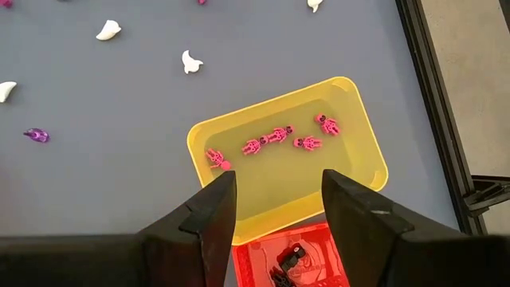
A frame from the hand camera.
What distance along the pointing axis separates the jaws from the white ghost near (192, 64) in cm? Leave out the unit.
23.8
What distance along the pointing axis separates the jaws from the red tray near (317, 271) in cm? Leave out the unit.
14.6
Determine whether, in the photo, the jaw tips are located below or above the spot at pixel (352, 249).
above
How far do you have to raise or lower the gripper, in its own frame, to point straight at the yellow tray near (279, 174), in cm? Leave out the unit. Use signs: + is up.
-9.4
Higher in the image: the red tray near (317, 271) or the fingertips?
the fingertips
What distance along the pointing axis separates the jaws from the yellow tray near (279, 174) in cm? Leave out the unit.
19.3
